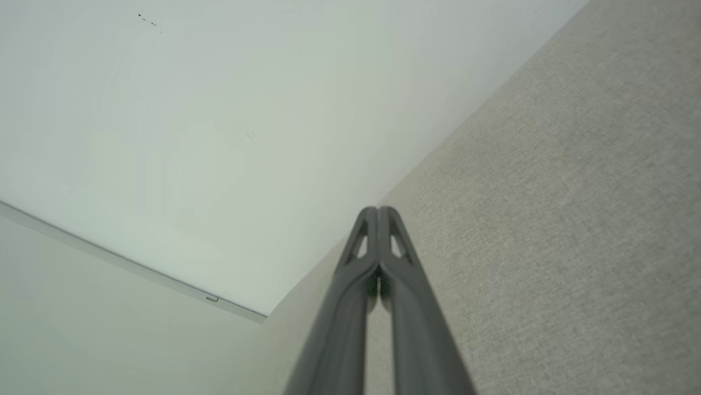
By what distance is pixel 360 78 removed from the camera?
0.608m

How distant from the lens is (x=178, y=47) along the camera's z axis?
63.3 centimetres

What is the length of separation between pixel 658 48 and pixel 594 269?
0.176 metres

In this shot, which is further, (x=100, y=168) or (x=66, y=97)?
(x=100, y=168)

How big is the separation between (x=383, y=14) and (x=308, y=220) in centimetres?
50.4

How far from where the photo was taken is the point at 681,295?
0.436 ft

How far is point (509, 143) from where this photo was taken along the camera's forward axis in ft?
0.981

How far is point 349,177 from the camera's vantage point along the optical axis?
2.433 ft

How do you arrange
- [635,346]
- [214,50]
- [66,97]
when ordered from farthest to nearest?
1. [66,97]
2. [214,50]
3. [635,346]

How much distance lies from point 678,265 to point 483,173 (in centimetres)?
18.2

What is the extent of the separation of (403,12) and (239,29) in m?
0.299

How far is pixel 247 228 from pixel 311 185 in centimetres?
24.8

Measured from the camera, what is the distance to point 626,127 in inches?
7.80

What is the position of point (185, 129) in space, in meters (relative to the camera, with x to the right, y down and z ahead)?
(-0.368, -0.153, 0.739)

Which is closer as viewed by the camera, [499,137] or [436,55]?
[499,137]

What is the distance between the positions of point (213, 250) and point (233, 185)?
0.892 ft

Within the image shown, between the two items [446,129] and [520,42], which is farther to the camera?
[446,129]

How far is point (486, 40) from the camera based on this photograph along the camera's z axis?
0.534 metres

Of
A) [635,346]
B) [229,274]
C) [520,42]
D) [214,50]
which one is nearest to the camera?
[635,346]

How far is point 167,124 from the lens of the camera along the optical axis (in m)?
0.738

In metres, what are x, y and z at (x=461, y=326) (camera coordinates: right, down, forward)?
(0.083, 0.096, 0.231)

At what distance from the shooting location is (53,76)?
71.2 centimetres

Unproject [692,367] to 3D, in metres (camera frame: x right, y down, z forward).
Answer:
(0.146, 0.073, 0.119)
